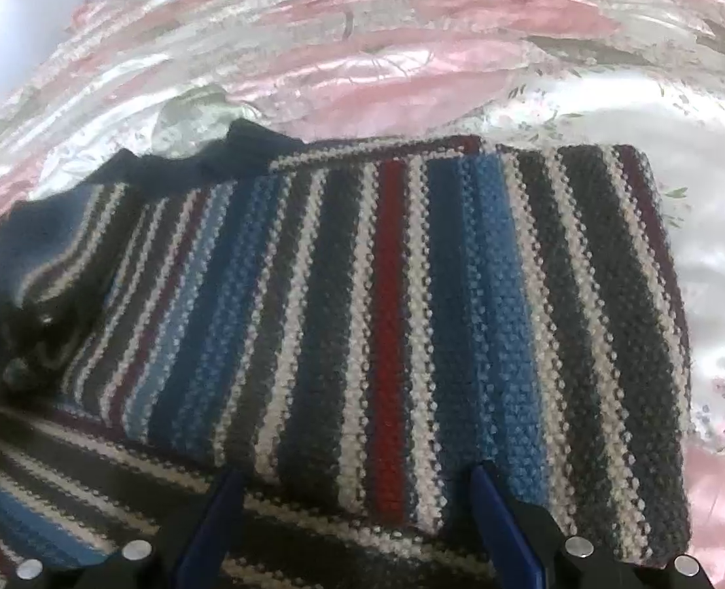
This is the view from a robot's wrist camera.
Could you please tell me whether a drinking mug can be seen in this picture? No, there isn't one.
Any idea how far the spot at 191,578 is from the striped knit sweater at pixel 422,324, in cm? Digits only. 10.7
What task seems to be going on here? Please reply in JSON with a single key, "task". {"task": "folding a striped knit garment"}
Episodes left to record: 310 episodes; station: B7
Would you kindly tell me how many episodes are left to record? 310 episodes
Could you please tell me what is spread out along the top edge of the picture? A shiny floral cloth
